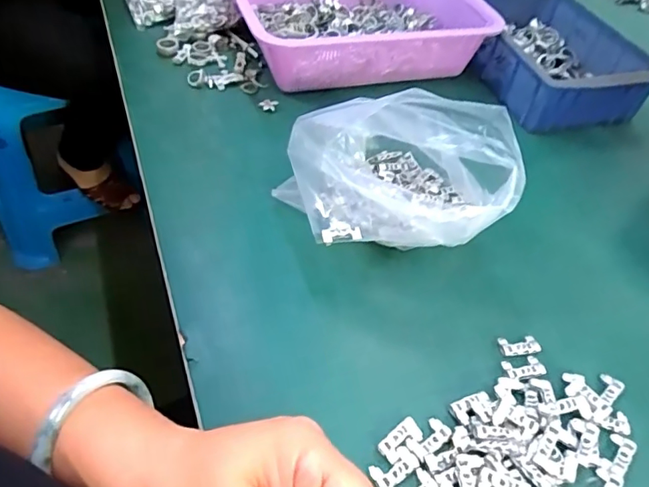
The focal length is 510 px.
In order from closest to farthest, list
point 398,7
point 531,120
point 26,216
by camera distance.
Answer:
point 531,120, point 398,7, point 26,216

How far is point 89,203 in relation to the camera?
1166 mm

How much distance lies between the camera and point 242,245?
0.43 m

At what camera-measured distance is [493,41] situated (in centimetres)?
61.5

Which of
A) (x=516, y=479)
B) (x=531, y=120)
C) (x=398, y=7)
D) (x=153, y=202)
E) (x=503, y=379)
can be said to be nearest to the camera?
(x=516, y=479)

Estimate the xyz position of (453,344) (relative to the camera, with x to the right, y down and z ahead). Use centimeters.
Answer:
(9.9, 7.7, 39.0)

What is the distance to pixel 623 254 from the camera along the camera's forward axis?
470 mm

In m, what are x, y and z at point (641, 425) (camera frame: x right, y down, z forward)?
(0.226, 0.129, 0.361)

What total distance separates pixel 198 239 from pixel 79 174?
0.83m

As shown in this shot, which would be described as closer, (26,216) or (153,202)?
(153,202)

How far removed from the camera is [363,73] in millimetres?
588

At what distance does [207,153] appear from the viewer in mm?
501

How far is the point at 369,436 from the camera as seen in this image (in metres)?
0.34

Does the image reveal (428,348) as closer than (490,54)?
Yes

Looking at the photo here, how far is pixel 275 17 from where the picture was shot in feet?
2.03

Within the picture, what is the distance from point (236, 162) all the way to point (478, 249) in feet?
0.80

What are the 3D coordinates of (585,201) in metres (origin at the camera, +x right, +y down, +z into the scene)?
(0.269, -0.044, 0.517)

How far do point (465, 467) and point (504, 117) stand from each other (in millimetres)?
236

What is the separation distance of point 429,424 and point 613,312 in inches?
7.87

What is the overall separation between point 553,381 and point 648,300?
0.463 ft

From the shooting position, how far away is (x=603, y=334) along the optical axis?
1.340 ft

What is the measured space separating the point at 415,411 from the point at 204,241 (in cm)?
22.0

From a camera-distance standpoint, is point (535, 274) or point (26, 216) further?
point (26, 216)
